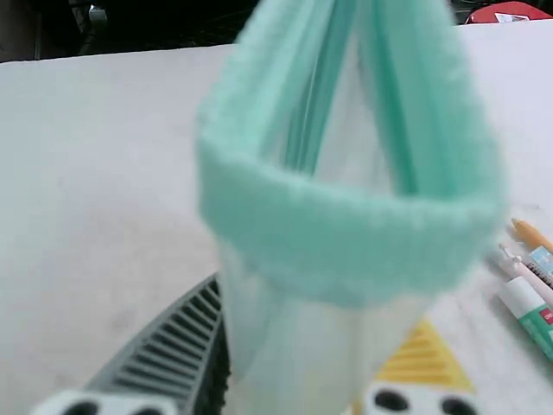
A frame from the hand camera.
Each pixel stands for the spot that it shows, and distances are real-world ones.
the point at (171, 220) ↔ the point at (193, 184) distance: 3.6 cm
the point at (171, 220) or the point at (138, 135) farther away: the point at (138, 135)
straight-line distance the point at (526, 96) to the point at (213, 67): 31.9 cm
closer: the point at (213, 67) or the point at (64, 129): the point at (64, 129)
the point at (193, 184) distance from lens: 31.0 cm
